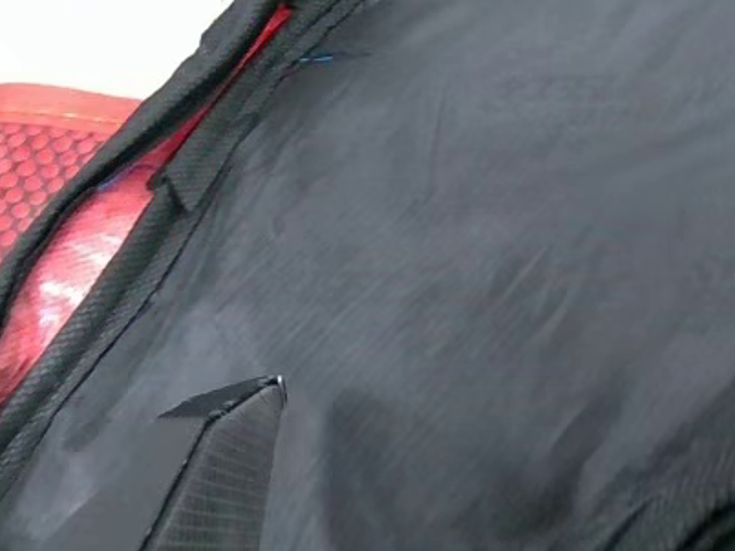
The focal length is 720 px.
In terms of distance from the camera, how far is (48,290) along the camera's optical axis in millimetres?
148

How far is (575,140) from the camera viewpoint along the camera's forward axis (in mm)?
144

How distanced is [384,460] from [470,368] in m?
0.021

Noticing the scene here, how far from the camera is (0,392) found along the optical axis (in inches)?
5.54

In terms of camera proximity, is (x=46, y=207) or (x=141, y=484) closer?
(x=141, y=484)

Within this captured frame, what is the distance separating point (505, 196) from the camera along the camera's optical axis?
14.1cm

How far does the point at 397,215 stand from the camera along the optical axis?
0.146 meters

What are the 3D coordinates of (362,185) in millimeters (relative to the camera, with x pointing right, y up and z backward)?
(-1, 18, -152)

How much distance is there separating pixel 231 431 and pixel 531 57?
112 millimetres

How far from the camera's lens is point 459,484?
11.3 cm

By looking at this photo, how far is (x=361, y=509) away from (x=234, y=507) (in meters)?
0.036

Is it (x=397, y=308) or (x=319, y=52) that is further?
(x=319, y=52)

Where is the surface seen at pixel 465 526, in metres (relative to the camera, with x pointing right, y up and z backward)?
(0.015, -0.039, -0.110)

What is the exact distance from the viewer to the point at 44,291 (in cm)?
14.8

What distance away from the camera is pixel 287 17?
6.96 inches

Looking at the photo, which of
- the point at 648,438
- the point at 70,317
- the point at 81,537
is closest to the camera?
the point at 81,537

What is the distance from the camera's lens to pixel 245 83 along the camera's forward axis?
0.169 metres

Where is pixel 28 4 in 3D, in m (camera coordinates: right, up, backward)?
(-0.095, 0.076, -0.218)

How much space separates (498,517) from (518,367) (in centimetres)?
2.6

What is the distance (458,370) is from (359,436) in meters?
0.020

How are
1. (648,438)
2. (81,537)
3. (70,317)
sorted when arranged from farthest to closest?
(70,317) > (648,438) > (81,537)

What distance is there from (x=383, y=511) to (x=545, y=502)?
0.026m

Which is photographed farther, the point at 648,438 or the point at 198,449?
the point at 648,438
